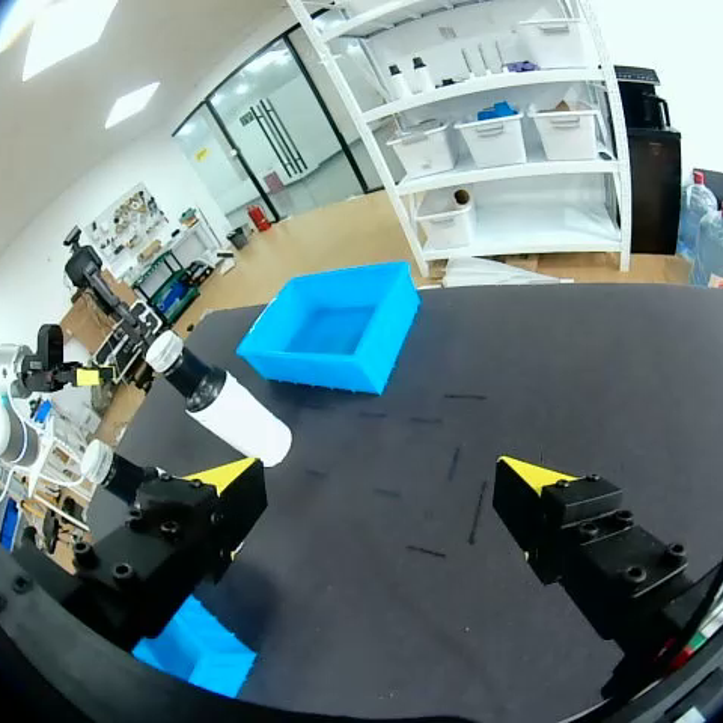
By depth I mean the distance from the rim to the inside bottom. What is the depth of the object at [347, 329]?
~7 centimetres
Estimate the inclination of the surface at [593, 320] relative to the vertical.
~90°
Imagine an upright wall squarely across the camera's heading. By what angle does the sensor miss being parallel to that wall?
~41°
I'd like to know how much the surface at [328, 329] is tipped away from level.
~2°
